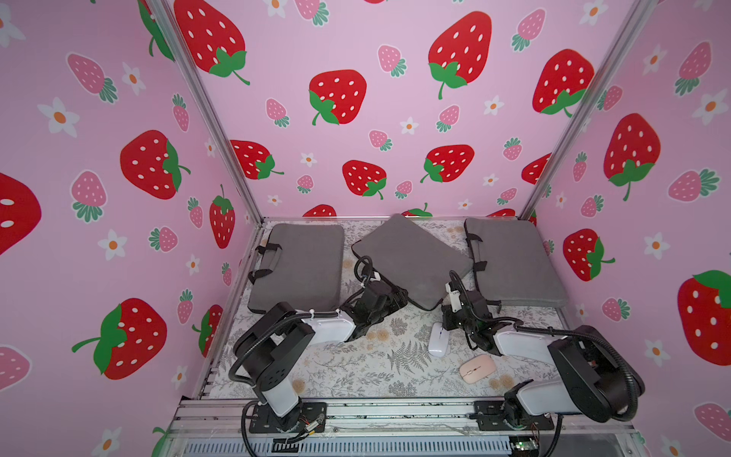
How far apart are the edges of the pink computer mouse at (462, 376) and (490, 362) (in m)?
0.10
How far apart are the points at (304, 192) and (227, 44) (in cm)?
52.8
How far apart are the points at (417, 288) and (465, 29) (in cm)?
77.9
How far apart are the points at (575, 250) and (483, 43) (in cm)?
71.3
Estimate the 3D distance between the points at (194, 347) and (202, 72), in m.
0.82
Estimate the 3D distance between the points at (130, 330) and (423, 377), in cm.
74.7
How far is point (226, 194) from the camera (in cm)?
100.8
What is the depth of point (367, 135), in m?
0.98
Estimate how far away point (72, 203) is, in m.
0.51
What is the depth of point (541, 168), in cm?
108.7
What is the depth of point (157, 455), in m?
0.71
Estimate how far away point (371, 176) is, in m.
1.11
